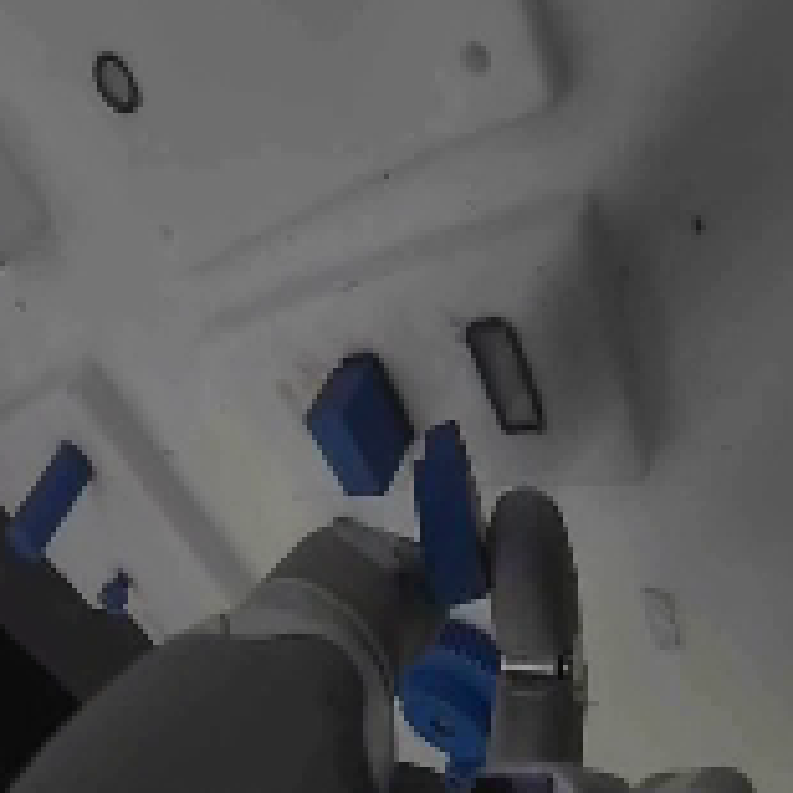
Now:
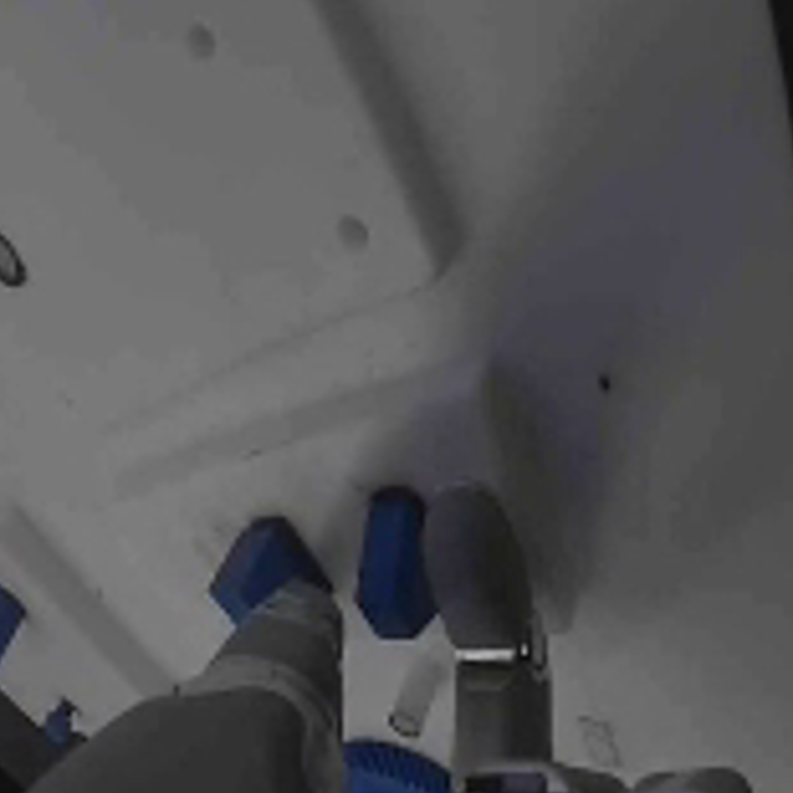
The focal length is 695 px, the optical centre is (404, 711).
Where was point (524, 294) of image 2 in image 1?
[628, 138]
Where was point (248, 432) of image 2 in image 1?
[346, 269]
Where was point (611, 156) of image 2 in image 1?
[716, 12]
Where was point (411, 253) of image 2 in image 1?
[529, 82]
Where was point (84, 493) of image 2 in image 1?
[167, 342]
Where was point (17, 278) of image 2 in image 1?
[130, 104]
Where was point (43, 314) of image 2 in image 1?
[153, 142]
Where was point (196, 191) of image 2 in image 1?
[326, 16]
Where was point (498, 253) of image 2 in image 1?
[607, 97]
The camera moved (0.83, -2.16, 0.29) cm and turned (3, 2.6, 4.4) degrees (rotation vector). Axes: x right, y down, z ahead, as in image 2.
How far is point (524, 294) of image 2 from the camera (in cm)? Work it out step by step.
In image 1: (628, 138)
Lens distortion: too large to triangulate
Depth by eye ≈ 9.9 cm
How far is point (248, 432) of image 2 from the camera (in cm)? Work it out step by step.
In image 1: (346, 269)
Lens distortion: too large to triangulate
Depth by eye ≈ 14.2 cm
